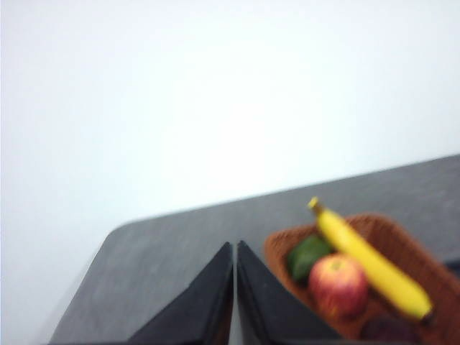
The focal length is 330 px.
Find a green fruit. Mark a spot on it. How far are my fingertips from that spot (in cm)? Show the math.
Where the fingertips would meet: at (238, 251), depth ≈ 12.3 cm
Green fruit: at (309, 254), depth ≈ 44.1 cm
Ahead = object depth - fingertip depth = 44.1 - 12.3 = 31.8 cm
Right of the fingertips ≈ 9.9 cm
Down from the fingertips ≈ 8.1 cm
Distance = √(ahead² + right² + down²) = √(31.8² + 9.9² + 8.1²) = 34.3 cm
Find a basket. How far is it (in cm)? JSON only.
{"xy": [431, 269], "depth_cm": 38.2}
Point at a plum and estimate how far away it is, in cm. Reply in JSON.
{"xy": [392, 331], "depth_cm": 29.8}
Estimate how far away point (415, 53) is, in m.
0.698
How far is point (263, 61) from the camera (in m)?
0.666
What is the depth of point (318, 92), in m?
0.702
